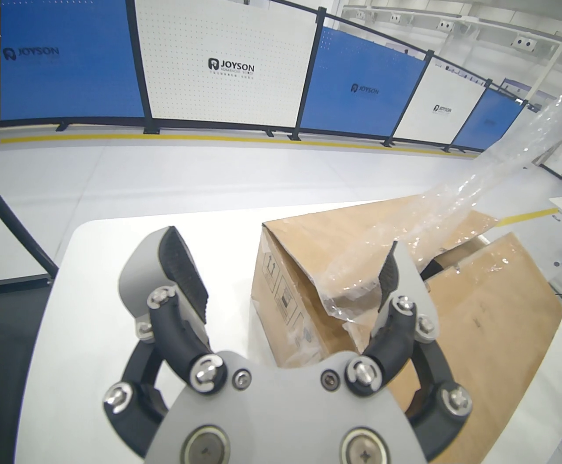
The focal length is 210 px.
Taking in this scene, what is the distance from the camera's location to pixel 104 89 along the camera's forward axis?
1.578m

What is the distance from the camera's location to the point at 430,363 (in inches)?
2.80

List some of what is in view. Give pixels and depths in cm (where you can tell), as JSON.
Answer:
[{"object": "box", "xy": [483, 299], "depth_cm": 18.6}, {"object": "film", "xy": [460, 190]}]

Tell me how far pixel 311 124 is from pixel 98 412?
2.714 meters

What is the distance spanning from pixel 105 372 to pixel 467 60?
584.1 cm

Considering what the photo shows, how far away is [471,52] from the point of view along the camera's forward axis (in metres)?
3.374

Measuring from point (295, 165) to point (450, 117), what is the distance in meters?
2.806

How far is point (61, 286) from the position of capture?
0.283 metres

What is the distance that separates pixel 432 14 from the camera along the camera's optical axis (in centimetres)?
304.0

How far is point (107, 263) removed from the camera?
323 millimetres

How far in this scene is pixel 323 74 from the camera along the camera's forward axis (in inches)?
81.65

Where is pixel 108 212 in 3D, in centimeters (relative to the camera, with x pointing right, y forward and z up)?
(-103.8, 117.8, 11.6)

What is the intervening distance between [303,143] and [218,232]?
2.266 metres

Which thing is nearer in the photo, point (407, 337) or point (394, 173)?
point (407, 337)

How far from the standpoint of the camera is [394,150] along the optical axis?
9.535 feet

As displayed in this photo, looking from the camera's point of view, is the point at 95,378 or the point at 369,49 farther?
the point at 369,49

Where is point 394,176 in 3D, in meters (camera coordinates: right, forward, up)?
(1.186, 2.272, 0.606)

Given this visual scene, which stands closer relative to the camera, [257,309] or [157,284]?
[157,284]
